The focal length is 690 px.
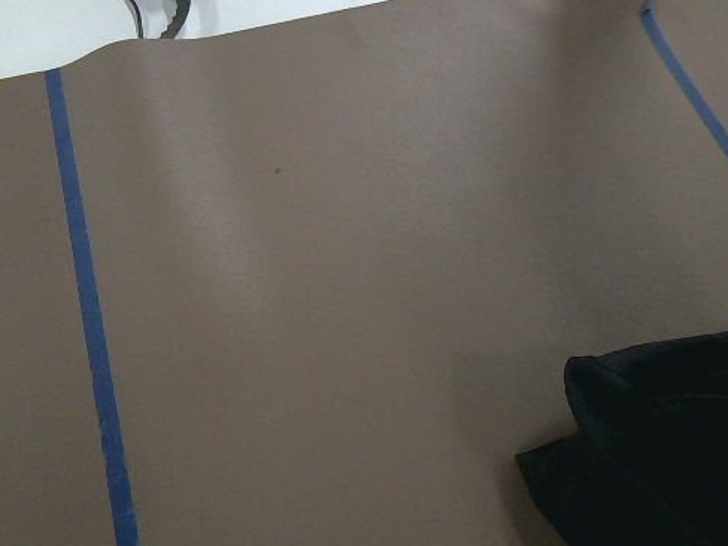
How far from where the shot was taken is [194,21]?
0.60 m

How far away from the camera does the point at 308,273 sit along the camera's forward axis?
0.39 meters

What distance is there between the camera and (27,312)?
0.36 m

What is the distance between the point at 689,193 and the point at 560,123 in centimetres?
8.8

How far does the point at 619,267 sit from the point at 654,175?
0.07m

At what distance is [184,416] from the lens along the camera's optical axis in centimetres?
34.7

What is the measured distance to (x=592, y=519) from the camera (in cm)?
33.0

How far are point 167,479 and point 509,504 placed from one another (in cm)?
16.6

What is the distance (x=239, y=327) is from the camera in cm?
36.9

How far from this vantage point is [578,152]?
0.43 m

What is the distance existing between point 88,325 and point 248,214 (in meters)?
0.11

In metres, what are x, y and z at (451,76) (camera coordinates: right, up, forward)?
(0.057, 0.128, 0.456)

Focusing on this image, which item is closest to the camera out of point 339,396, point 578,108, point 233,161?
point 339,396

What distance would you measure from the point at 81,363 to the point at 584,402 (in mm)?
255

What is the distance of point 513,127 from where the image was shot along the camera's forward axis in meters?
0.44

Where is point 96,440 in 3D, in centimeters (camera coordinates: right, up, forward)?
(-13.3, -8.3, 33.8)

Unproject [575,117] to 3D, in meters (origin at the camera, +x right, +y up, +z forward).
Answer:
(0.134, 0.099, 0.447)

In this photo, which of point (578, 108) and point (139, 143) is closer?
point (139, 143)

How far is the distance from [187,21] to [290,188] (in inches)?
10.85

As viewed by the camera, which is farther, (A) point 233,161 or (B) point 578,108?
(B) point 578,108

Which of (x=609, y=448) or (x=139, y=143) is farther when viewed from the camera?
(x=139, y=143)

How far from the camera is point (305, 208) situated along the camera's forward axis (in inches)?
15.96

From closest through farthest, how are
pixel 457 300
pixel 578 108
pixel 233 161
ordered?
pixel 457 300, pixel 233 161, pixel 578 108
